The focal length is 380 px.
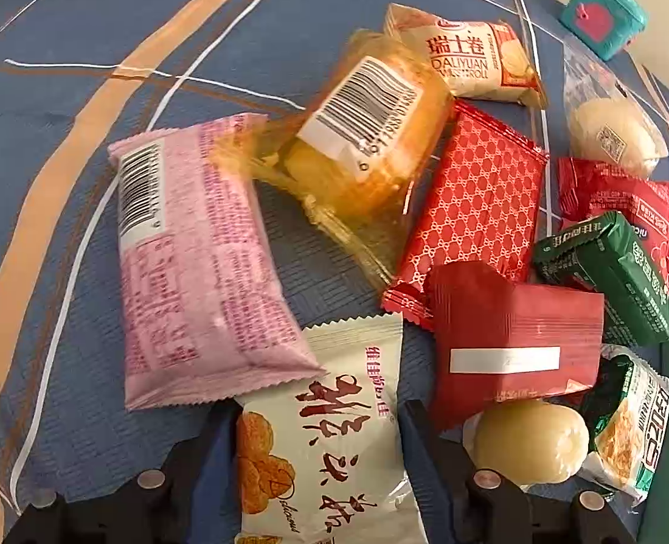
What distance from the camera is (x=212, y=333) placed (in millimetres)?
94

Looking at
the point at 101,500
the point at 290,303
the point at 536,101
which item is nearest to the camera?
the point at 101,500

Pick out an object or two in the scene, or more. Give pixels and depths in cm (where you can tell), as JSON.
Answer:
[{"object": "teal box", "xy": [602, 19]}, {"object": "dark green packet", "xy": [615, 271], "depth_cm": 12.0}, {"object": "blue checked cloth", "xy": [12, 188], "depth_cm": 12.6}, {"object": "round pale pastry", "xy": [529, 442], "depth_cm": 10.0}, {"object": "pink packet", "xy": [194, 271], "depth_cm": 9.6}, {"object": "orange cake packet", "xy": [357, 151], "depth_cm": 10.5}]

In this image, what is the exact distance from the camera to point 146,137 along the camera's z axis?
0.373 feet

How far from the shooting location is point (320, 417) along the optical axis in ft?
0.344

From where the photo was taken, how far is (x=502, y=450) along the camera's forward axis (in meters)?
0.108

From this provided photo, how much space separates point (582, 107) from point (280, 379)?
198mm

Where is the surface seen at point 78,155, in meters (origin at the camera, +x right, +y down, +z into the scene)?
(-0.116, -0.058, 0.137)

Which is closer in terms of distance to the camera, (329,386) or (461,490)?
(461,490)

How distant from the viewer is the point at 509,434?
10.8 cm

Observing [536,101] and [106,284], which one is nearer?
[106,284]

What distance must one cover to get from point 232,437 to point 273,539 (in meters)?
0.036

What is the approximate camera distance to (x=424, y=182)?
157 millimetres

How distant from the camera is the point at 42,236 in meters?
0.122

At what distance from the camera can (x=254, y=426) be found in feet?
0.337

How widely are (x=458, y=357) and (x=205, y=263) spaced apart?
0.085 meters

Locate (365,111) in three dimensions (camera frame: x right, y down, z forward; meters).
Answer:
(0.010, -0.049, 0.106)

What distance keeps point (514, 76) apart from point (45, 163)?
0.245 m
